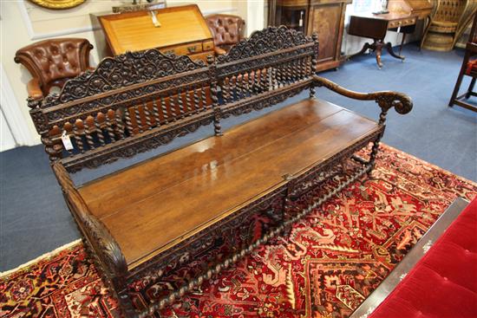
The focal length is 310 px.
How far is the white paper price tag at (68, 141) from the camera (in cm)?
165.5
